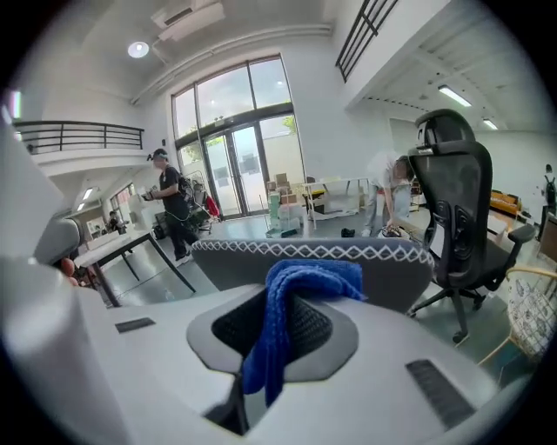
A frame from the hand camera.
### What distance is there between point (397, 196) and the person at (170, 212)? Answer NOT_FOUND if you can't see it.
The estimated distance from the person at (170, 212) to point (397, 196) is 4.3 m.

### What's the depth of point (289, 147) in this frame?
In this image, the depth of point (289, 147) is roughly 3.0 m.

